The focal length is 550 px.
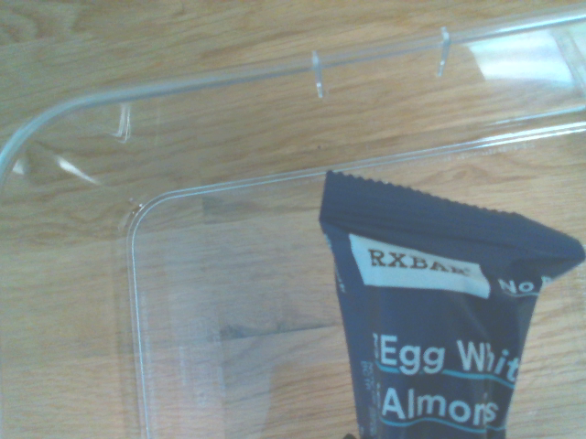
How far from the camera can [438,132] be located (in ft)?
0.792

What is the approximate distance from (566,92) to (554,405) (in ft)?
0.423

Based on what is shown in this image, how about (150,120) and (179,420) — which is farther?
(150,120)

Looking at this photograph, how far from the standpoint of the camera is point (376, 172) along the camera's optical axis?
241mm

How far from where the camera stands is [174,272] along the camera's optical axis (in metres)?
0.244

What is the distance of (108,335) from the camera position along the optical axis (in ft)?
0.794

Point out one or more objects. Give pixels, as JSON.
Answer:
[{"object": "clear tub", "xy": [103, 137]}]

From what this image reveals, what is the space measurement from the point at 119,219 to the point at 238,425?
0.338ft

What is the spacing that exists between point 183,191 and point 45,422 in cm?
11.4

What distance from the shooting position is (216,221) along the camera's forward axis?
0.804ft

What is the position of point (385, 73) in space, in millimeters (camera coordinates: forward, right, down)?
(247, 41, -63)

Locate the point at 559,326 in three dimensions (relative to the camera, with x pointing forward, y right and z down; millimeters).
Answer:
(223, 106, 45)

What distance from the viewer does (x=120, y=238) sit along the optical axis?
249mm

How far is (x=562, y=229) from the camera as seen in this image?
23.0cm

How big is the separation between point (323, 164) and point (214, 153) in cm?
4.9

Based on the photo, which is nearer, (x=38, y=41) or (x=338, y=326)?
(x=338, y=326)

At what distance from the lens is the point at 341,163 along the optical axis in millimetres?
243

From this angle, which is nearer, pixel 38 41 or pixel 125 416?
pixel 125 416
